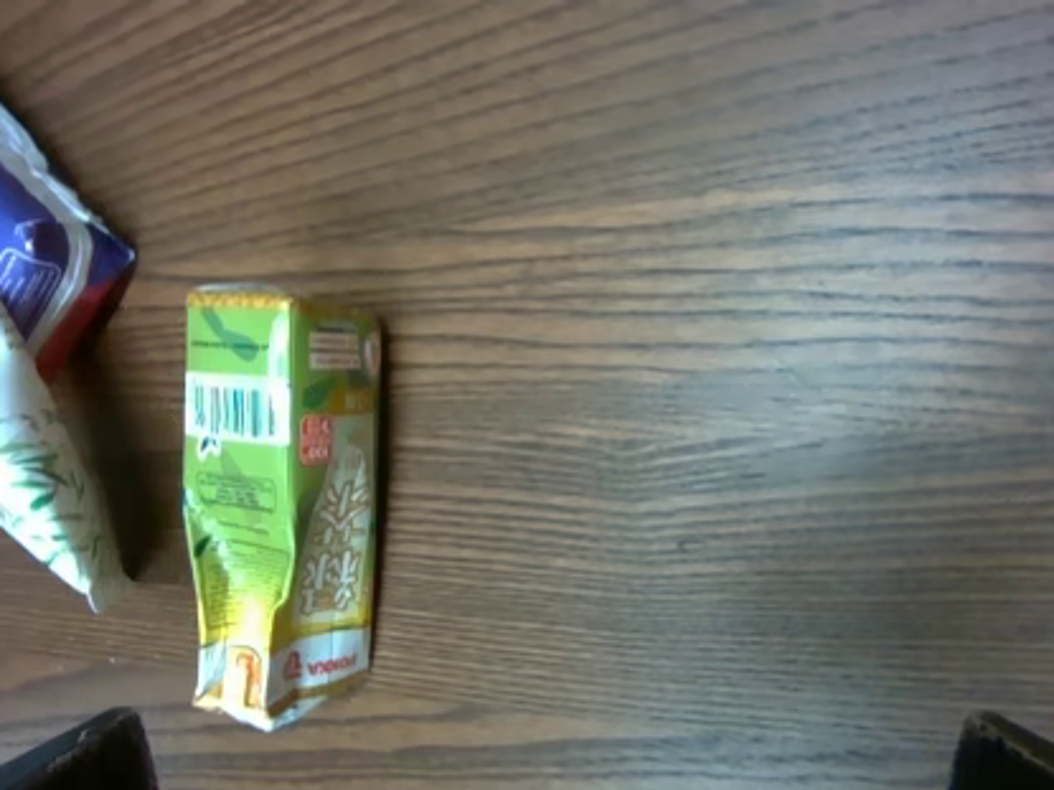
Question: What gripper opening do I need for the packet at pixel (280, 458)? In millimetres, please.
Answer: It's about 59 millimetres across.

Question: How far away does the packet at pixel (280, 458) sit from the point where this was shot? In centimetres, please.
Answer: Somewhere near 24.2 centimetres.

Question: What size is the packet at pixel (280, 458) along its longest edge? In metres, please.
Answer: Maybe 0.135 metres.

